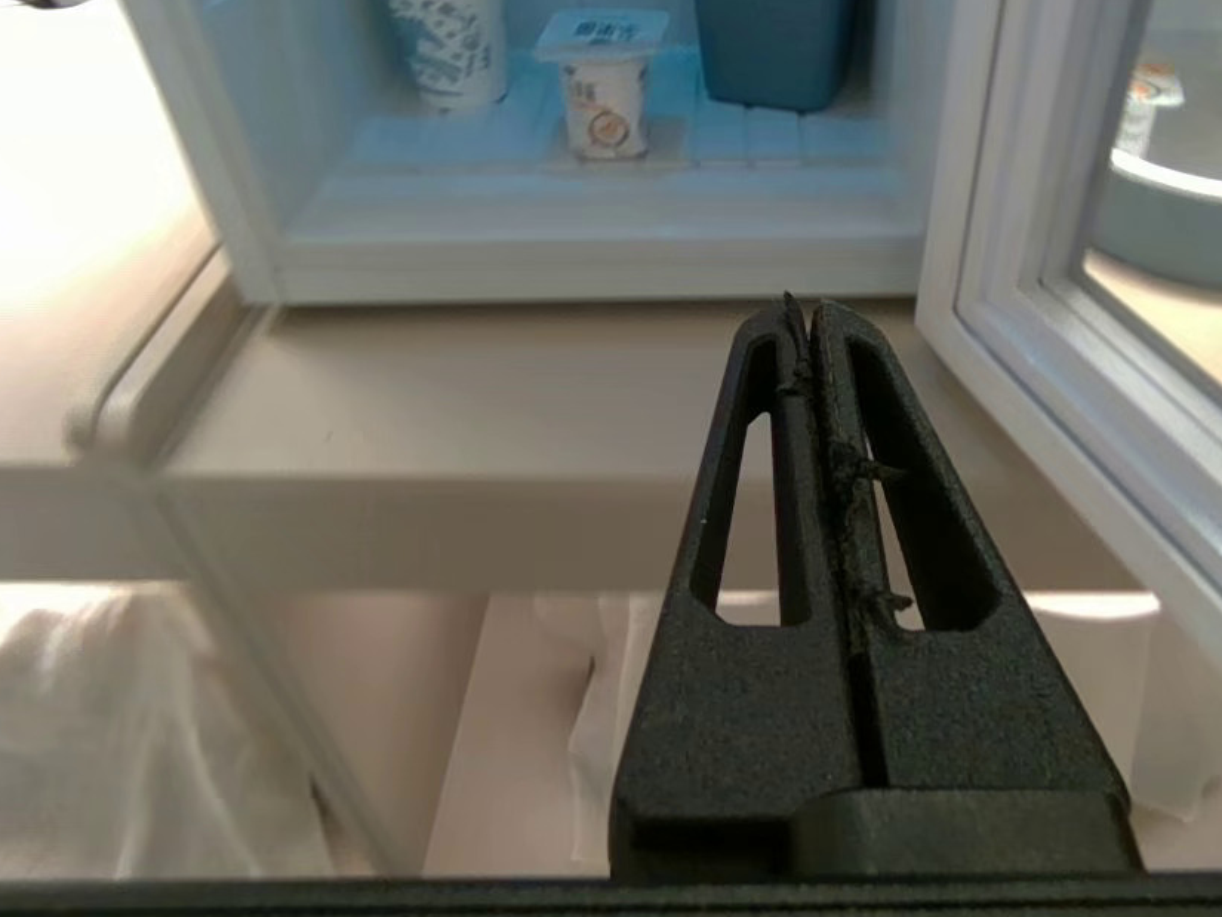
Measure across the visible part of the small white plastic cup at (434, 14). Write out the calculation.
Physical span ~ 5.7 cm
Edges: (394, 16), (502, 13)
Span in the image = sqrt((502 - 394)**2 + (16 - 13)**2) = 108 px
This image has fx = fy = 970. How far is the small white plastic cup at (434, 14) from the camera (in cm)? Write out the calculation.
Distance = focal length * physical span / span in the image = 970 * 5.7 / 108 = 51.2 cm
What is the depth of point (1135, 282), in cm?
51.9
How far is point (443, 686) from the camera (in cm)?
82.4
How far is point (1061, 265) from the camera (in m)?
0.391
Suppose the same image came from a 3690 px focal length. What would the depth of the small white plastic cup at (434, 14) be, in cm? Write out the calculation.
Distance = focal length * physical span / span in the image = 3690 * 5.7 / 108 = 194.8 cm
